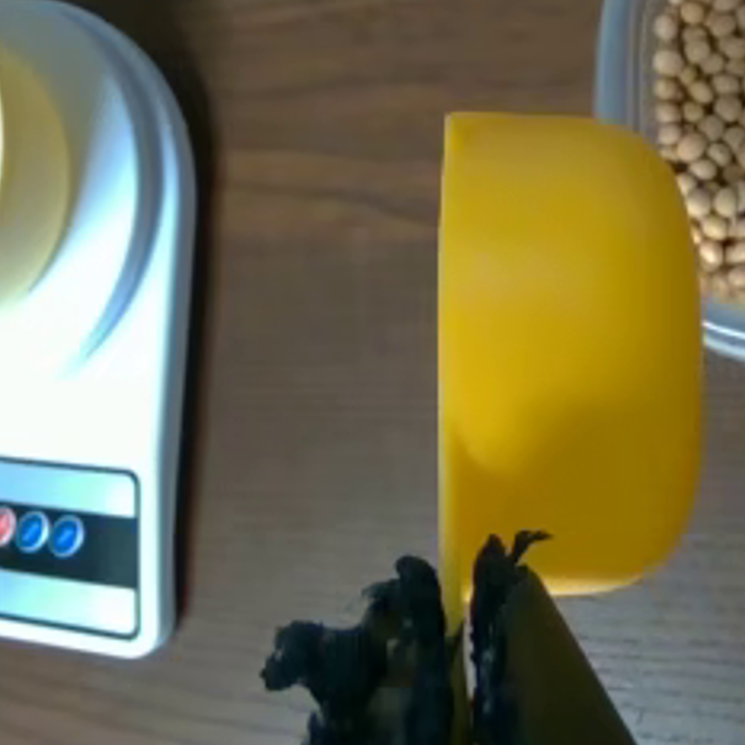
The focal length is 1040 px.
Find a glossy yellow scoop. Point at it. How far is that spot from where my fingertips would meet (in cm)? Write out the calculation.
Where the fingertips would meet: at (425, 666), depth ≈ 9.5 cm
Glossy yellow scoop: at (570, 286), depth ≈ 10.9 cm
Forward = object depth − fingertip depth = 10.9 − 9.5 = 1.4 cm
Right of the fingertips ≈ 1.5 cm
Down from the fingertips ≈ -3.5 cm
Distance = √(forward² + right² + down²) = √(1.4² + 1.5² + (-3.5)²) = 4.1 cm
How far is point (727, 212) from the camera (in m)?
0.241
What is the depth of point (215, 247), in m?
0.357
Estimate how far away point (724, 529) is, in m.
0.292
